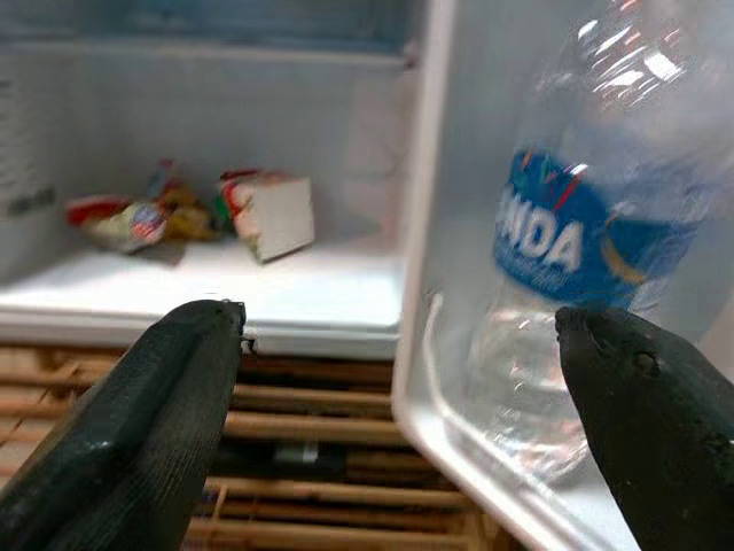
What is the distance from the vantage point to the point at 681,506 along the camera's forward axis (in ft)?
0.209

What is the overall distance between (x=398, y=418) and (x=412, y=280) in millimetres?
79

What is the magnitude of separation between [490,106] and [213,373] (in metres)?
0.156

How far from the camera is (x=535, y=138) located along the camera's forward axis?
164 mm

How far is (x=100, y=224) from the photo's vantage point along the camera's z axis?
436 mm

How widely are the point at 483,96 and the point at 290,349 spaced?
267 millimetres

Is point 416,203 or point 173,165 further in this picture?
point 173,165

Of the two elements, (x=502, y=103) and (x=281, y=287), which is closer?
(x=502, y=103)

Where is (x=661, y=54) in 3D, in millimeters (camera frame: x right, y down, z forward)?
(88, -64, 135)

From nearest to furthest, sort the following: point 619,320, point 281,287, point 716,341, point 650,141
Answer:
point 619,320 < point 650,141 < point 716,341 < point 281,287

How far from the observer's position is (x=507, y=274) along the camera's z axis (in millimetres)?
169

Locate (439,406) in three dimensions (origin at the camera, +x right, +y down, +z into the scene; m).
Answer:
(0.037, 0.068, 0.229)

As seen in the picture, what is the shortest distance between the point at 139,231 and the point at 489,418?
1.164ft

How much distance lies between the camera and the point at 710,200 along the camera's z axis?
14.2 cm

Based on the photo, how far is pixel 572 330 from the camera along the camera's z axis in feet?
0.304

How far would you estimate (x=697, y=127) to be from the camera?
139 mm

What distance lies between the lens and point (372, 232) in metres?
0.514
